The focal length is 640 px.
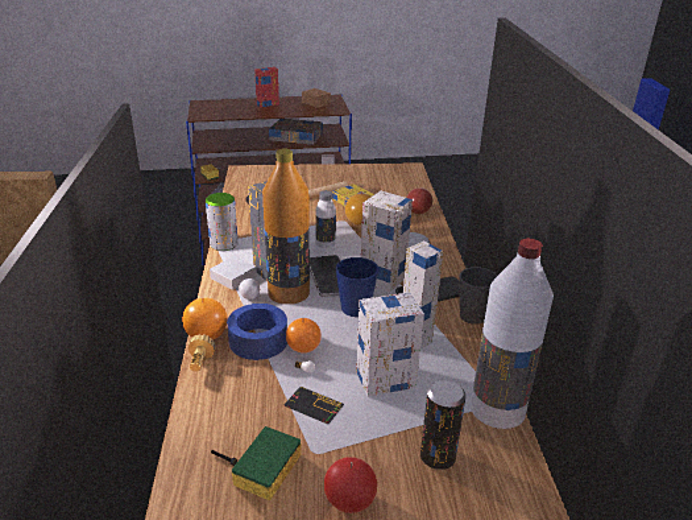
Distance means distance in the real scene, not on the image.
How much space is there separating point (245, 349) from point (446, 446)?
0.406 metres

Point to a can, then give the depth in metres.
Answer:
(442,424), 0.900 metres

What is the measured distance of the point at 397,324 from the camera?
3.335ft

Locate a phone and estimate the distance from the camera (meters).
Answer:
[324, 275], 1.389 meters

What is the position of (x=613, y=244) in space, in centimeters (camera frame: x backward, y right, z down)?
(-112.2, 45.5, -2.5)

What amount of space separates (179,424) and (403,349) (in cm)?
38.1

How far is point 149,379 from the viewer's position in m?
1.981

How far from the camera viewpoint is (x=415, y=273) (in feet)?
3.665

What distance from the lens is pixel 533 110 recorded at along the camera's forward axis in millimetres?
1504

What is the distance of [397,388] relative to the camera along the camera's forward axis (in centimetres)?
109.0

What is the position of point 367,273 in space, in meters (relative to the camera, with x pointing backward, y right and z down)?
(-1.289, 0.041, 0.028)

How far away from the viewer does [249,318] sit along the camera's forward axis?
1215 millimetres

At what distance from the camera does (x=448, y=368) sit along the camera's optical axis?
3.764ft

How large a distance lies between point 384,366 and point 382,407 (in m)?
0.069

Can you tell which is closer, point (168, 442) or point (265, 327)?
point (168, 442)

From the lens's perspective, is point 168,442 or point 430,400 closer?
point 430,400

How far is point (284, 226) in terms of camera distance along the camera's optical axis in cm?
121.3

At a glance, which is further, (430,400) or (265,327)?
(265,327)

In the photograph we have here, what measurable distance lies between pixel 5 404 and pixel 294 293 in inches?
21.84
